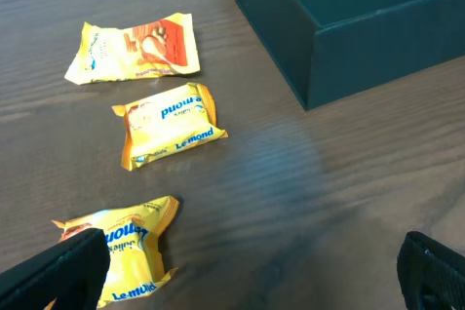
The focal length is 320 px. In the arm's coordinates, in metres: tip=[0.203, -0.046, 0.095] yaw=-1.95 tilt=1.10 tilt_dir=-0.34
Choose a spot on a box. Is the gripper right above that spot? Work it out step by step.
Box: pixel (360, 20)
Where the gripper would land: (263, 306)
Gap right in the picture ≈ 0.069 m
Gap up in the picture ≈ 0.151 m
Picture right, in the arm's axes = (cos(yaw), sin(yaw)) = (cos(-1.95), sin(-1.95)) = (-0.370, -0.929)
Picture up, in the arm's axes = (-sin(yaw), cos(yaw)) = (0.929, -0.370)
Move = gap right · picture right + gap up · picture up = 0.069 · (-0.370, -0.929) + 0.151 · (0.929, -0.370) = (0.115, -0.120) m
Target = tip + move = (0.203, -0.046) + (0.115, -0.120) = (0.318, -0.166) m
Length of the move = √(0.115² + (-0.120)²) = 0.166 m
Lined up (within 0.02 m)? 0.166 ≥ 0.02, so no
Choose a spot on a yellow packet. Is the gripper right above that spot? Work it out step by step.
Yellow packet: pixel (147, 51)
Where the gripper would land: (263, 306)
Gap right in the picture ≈ -0.097 m
Gap up in the picture ≈ 0.198 m
Picture right, in the arm's axes = (cos(yaw), sin(yaw)) = (cos(-1.95), sin(-1.95)) = (-0.370, -0.929)
Picture up, in the arm's axes = (-sin(yaw), cos(yaw)) = (0.929, -0.370)
Move = gap right · picture right + gap up · picture up = -0.097 · (-0.370, -0.929) + 0.198 · (0.929, -0.370) = (0.220, 0.017) m
Target = tip + move = (0.203, -0.046) + (0.220, 0.017) = (0.423, -0.029) m
Length of the move = √(0.220² + 0.017²) = 0.221 m
Lined up (within 0.02 m)? 0.221 ≥ 0.02, so no
